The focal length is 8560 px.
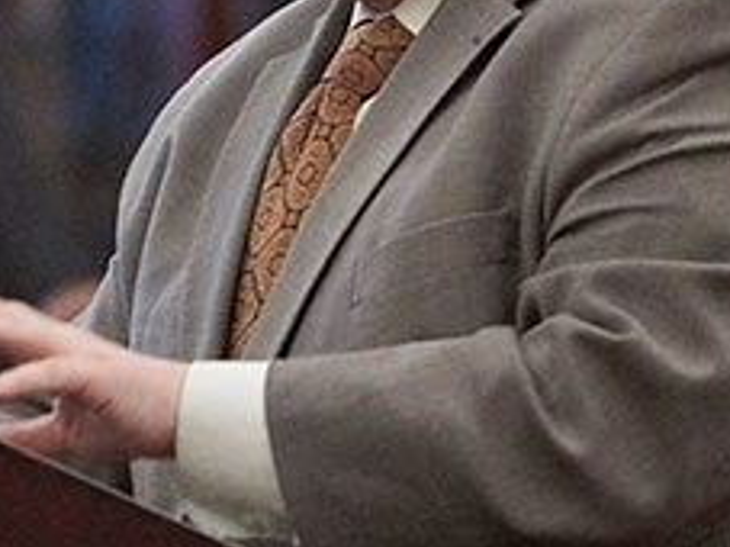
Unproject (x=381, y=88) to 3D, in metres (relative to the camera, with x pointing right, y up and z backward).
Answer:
(0.01, 0.13, -5.98)

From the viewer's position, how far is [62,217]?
1907 centimetres

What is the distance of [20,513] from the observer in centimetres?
472

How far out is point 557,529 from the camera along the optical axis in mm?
5178

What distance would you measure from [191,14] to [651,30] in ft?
42.2

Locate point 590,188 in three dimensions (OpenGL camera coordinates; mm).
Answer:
(143, 54, -5449)

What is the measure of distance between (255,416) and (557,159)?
0.38 meters

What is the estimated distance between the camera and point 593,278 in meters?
5.29

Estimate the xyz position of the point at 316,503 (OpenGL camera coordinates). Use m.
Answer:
(-0.03, -0.14, -5.25)

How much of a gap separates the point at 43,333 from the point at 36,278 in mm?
14035

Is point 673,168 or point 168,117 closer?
point 673,168

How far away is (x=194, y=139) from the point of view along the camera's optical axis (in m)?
6.39

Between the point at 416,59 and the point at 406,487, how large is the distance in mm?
705

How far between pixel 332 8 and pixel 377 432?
3.70 feet

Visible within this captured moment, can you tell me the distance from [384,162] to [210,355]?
0.27 m

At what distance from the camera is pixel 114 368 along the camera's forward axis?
5.16m

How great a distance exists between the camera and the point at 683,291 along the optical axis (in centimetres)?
528

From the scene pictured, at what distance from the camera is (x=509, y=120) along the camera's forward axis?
566 centimetres

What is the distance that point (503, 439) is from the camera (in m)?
5.17
